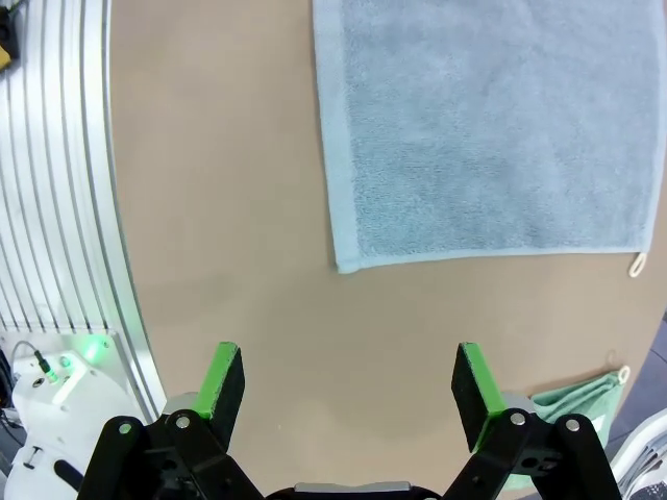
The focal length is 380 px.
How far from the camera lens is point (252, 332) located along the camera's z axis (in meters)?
0.298

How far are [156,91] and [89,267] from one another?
0.952ft

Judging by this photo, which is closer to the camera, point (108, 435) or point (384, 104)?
point (108, 435)

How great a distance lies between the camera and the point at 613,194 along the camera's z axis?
280 millimetres

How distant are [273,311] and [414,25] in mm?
236

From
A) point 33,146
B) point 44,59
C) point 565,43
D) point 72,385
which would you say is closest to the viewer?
point 565,43

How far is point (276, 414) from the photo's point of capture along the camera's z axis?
33.6 cm

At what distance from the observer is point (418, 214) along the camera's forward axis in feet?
0.890

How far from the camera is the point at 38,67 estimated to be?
0.299 meters

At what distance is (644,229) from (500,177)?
202 mm

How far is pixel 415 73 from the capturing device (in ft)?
0.760

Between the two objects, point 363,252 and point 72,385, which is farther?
point 72,385

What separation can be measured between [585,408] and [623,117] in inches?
13.17

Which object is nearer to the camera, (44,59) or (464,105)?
(464,105)

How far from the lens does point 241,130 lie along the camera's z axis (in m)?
0.237

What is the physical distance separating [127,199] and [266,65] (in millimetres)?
137

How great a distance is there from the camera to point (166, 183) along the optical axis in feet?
0.802

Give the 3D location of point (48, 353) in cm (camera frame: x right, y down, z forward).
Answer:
(-40.5, 13.4, 41.1)

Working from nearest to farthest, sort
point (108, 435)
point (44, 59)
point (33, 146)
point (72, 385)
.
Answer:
point (108, 435) → point (44, 59) → point (33, 146) → point (72, 385)

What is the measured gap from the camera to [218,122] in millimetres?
233

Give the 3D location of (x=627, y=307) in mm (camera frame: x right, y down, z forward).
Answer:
(336, 56, 340)

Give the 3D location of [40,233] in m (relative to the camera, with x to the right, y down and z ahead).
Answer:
(-0.377, -0.032, 0.377)

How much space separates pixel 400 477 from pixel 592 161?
399 mm
